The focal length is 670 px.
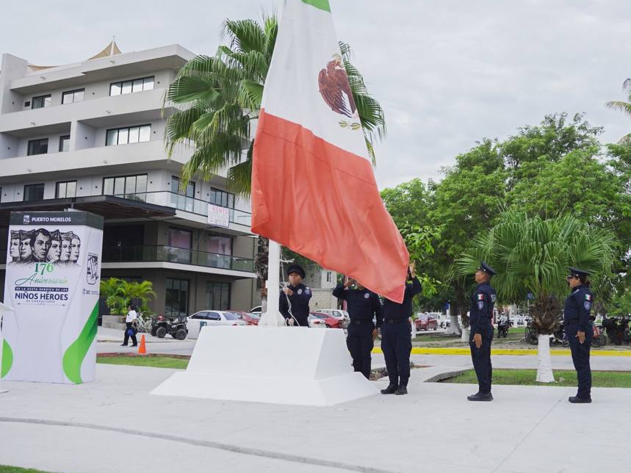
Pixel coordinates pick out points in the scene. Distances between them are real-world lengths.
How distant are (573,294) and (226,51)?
1037 cm

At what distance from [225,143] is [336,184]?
7721 mm

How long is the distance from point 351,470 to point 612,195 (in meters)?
23.2

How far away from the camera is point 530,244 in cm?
1220

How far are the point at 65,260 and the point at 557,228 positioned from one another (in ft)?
28.8

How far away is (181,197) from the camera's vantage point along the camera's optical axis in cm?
3871

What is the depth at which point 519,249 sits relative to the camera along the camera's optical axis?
12340 millimetres

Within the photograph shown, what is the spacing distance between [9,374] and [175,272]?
2899cm

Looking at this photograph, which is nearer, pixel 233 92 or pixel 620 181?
pixel 233 92

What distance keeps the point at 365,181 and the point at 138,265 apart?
30.8 metres

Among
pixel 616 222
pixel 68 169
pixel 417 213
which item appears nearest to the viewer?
pixel 616 222

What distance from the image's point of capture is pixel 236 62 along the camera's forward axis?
16.5 m

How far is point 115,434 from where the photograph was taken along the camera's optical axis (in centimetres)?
692

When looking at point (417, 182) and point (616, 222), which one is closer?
point (616, 222)

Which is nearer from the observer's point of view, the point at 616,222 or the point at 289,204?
the point at 289,204

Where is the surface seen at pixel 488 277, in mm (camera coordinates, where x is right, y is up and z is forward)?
(2555, -600, 9837)

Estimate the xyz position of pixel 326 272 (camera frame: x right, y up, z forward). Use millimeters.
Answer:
(1038, -3324, 62121)

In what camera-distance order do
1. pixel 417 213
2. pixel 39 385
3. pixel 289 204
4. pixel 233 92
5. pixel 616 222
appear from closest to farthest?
pixel 289 204
pixel 39 385
pixel 233 92
pixel 616 222
pixel 417 213

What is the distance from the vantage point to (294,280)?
11.3m

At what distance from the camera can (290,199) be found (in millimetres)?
8895

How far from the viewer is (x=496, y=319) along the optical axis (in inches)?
2236

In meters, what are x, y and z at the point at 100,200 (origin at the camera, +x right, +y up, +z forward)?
(-10.45, 1.75, 33.43)

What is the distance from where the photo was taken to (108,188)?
40698 mm
